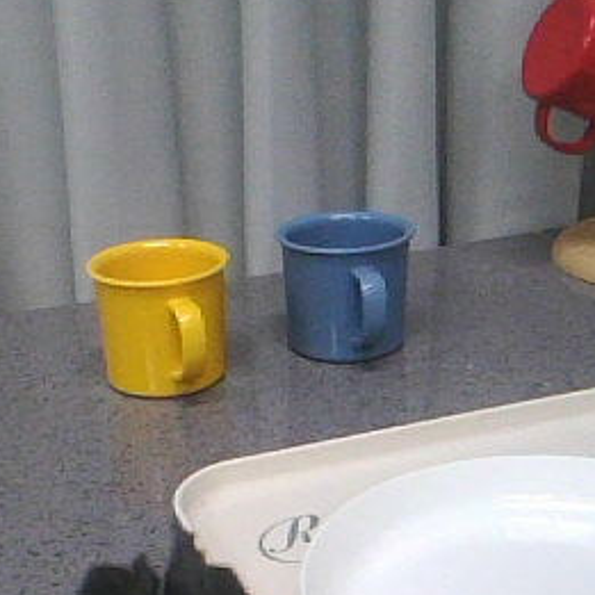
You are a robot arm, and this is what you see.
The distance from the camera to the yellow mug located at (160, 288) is 57.6cm.
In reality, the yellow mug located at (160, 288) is 6.8cm wide.
